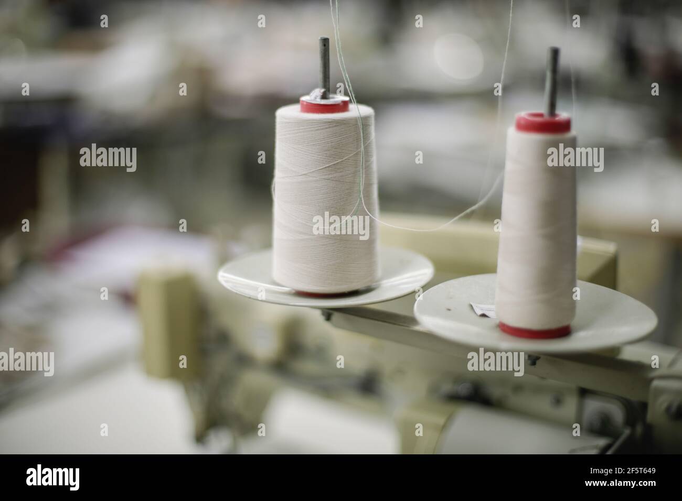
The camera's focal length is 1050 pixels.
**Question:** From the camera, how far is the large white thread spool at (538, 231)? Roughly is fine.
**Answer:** About 70 cm

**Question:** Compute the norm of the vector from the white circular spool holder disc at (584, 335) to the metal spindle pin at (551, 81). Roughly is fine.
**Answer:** About 17 cm

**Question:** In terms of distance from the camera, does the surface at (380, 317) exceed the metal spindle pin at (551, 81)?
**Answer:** Yes

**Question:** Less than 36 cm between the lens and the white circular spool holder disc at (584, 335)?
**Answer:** No

